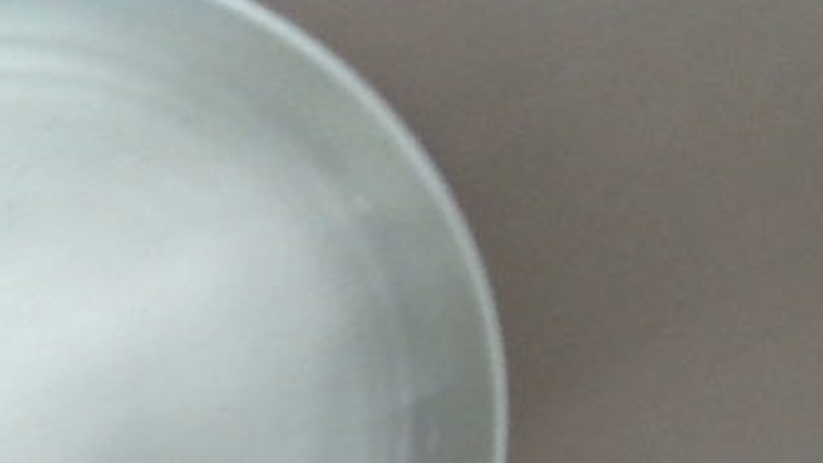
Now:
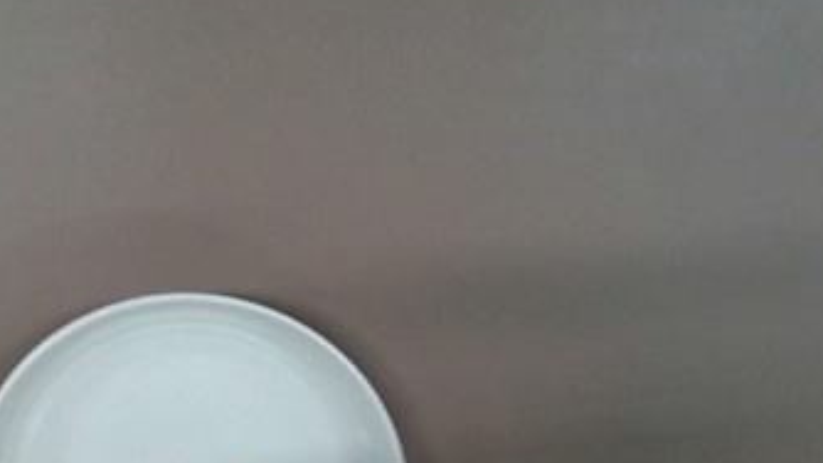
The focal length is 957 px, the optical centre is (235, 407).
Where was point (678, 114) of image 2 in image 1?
out of view
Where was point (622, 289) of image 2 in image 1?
out of view
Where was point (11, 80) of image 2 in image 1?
out of view
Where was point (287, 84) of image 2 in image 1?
out of view
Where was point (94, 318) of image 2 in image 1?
out of view
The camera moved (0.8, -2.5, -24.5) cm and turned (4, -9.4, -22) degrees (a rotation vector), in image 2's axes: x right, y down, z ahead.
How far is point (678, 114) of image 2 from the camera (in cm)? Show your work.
Match in image 1: out of view, so can't triangulate
Depth by eye ≈ 41.8 cm
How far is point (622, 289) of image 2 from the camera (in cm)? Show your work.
Match in image 1: out of view, so can't triangulate
Depth by eye ≈ 43.6 cm
